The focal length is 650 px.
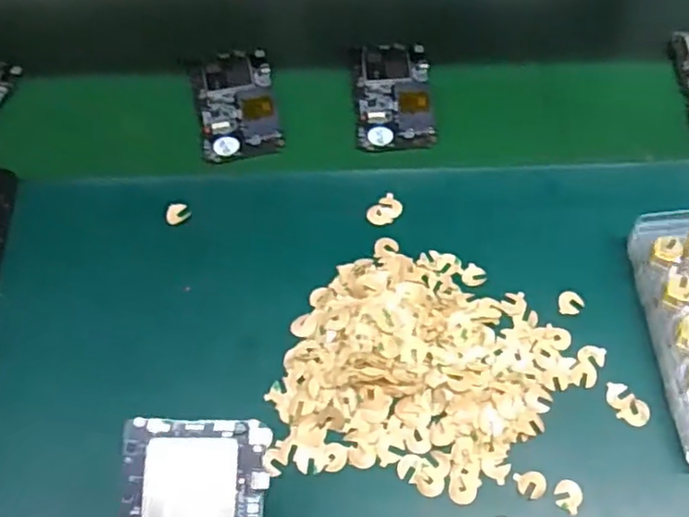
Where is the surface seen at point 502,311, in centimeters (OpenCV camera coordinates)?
(11.0, 3.7, 43.7)

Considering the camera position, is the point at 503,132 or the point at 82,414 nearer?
the point at 82,414

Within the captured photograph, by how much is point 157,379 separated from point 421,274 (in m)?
0.189

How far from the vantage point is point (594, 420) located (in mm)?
389

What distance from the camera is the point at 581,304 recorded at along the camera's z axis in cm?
43.5

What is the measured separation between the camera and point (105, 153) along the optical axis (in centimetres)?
56.0

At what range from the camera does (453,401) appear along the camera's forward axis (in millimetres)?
400

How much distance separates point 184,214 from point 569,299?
11.41 inches

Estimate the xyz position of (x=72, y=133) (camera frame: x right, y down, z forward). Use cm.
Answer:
(-21.4, -9.7, 57.3)

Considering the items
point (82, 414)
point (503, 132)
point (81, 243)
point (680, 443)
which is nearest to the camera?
point (680, 443)

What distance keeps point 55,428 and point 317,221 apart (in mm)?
220

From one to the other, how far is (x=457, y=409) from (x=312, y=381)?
0.311 feet

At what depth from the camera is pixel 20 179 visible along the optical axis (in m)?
0.536

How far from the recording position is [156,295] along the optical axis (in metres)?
0.470

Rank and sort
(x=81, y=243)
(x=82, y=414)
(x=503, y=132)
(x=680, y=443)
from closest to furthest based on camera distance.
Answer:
(x=680, y=443)
(x=82, y=414)
(x=81, y=243)
(x=503, y=132)

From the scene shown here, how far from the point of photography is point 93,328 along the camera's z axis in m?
0.449

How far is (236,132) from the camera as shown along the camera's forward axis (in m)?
0.567

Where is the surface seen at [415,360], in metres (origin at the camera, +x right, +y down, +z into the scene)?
(0.048, 0.068, 0.417)

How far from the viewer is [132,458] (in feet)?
1.032

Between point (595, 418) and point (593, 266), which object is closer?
point (595, 418)

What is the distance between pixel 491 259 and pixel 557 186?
3.49 inches

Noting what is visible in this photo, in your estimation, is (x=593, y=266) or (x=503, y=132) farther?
(x=503, y=132)

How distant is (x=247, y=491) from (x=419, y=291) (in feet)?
0.610
